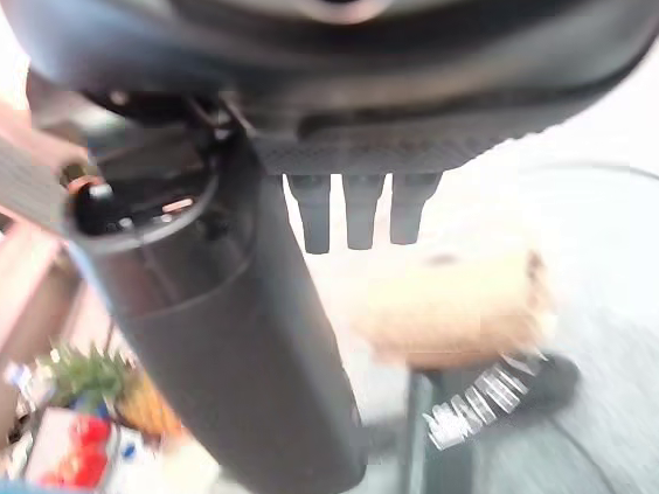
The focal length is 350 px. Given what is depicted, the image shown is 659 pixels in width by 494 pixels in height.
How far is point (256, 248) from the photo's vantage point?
0.218 feet

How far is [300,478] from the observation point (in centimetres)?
9.3

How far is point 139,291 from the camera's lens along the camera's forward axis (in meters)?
0.062

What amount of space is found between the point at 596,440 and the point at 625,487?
61 mm

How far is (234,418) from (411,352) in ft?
1.051

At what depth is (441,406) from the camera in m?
0.323

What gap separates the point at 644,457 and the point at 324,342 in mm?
598

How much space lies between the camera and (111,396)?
46.3 cm

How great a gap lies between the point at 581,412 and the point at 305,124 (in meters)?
0.648

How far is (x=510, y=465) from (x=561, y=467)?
0.232ft

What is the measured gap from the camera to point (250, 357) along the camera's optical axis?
0.073 m

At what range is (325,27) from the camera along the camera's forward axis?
1.89 inches

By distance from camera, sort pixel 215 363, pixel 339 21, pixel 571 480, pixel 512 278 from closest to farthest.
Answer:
pixel 339 21 → pixel 215 363 → pixel 512 278 → pixel 571 480

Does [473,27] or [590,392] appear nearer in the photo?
[473,27]

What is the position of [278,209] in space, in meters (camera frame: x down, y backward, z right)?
(-0.008, -0.076, -0.011)

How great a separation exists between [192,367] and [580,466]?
0.622 metres

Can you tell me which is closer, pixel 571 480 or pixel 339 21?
pixel 339 21

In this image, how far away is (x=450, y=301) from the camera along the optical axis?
37.2cm

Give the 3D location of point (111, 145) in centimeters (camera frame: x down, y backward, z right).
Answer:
(-1.7, -5.9, -3.6)

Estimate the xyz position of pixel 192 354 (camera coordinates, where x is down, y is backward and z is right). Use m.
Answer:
(0.022, -0.070, -0.028)

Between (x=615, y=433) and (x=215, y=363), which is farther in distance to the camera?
(x=615, y=433)

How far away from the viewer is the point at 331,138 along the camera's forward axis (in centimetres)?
6.4

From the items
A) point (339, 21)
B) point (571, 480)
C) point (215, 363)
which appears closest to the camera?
point (339, 21)
